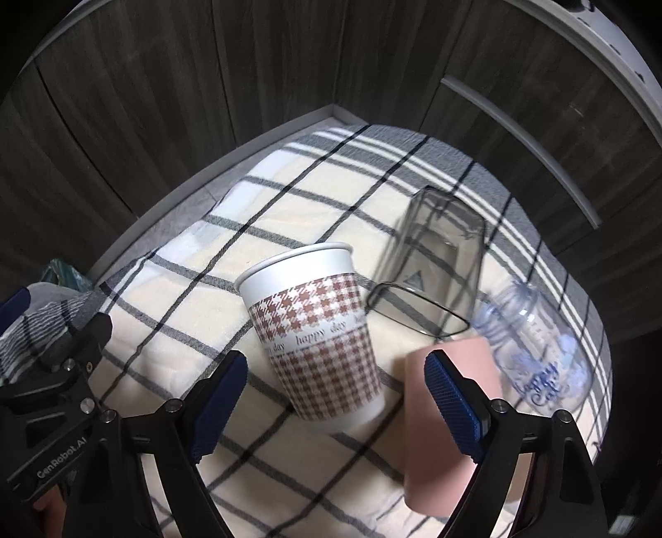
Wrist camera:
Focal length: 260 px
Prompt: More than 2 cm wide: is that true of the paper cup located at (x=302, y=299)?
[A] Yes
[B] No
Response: A

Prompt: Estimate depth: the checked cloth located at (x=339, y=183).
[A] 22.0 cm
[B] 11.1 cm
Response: A

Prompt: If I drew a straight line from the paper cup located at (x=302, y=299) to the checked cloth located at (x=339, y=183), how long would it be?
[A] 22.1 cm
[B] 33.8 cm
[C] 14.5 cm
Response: C

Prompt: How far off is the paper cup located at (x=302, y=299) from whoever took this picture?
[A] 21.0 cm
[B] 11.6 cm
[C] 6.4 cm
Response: B

